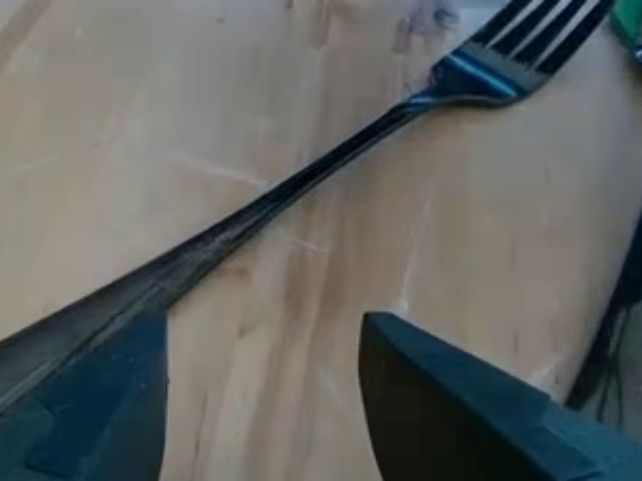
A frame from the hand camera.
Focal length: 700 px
Operator: How far are the slim dark fork seen at [486, 74] and the spot at [149, 228] from each other (centimeters)?
Robot: distance from the slim dark fork seen at [486, 74] to the spot at [149, 228] is roughly 10.0 centimetres
Operator: How far are the spot at [316, 363] and the spot at [312, 346] from each other (centimeters)?
Robot: distance from the spot at [316, 363] to the spot at [312, 346] is roughly 0.4 centimetres
Operator: How far are the spot at [625, 11] and the spot at [280, 205] from each other (centimeters)?
Robot: distance from the spot at [625, 11] to the spot at [280, 205] is roughly 12.7 centimetres
Operator: How far are the spot at [226, 355] and the spot at [619, 18] from each other (centimeters)?
Robot: distance from the spot at [226, 355] to the spot at [619, 18] is roughly 15.8 centimetres
Operator: depth from camera for the slim dark fork seen at [486, 74]
Report lengths in centimeters.
Robot: The slim dark fork seen at [486, 74] has a depth from the camera of 19.5 centimetres.
